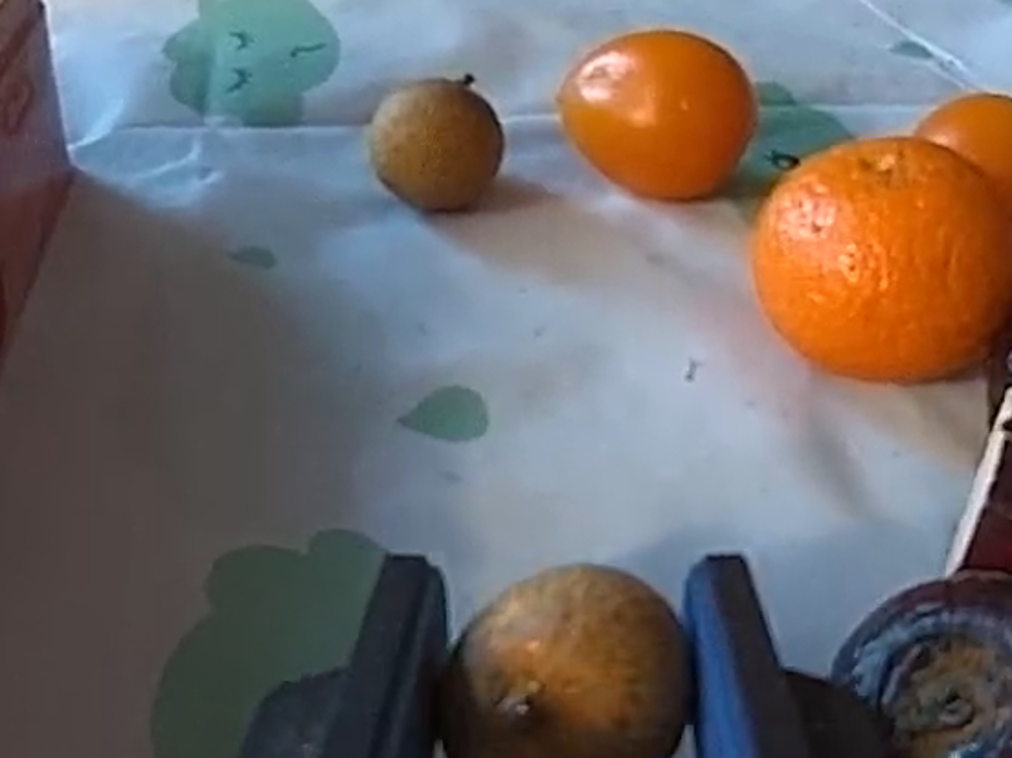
Camera's view: is rightward or leftward the way to push the dark brown round fruit near 996,687 so it ends up touching the small yellow fruit near 434,140?
Leftward
Listing the dark brown round fruit near 996,687 and the small yellow fruit near 434,140 by position from left to right, someone accidentally reversed the order. Which ended up last, the dark brown round fruit near 996,687 or the small yellow fruit near 434,140?
The small yellow fruit
If this photo were converted to a disparity image with closer points shown lighter, which would be darker, the dark brown round fruit near 996,687 or the small yellow fruit near 434,140?
The small yellow fruit
